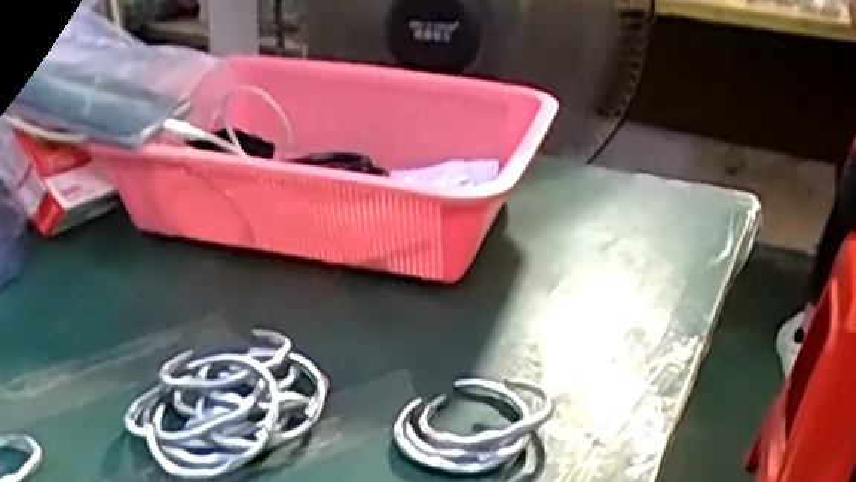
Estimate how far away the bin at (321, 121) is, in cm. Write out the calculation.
Edges: (88, 145), (499, 213)
True span ≈ 30.0 cm
Span in the image = √((499 − 88)² + (213 − 145)²) = 417 px
Focal length ≈ 910 px
Depth = focal length × true span / span in the image = 910 × 30.0 / 417 = 65.5 cm
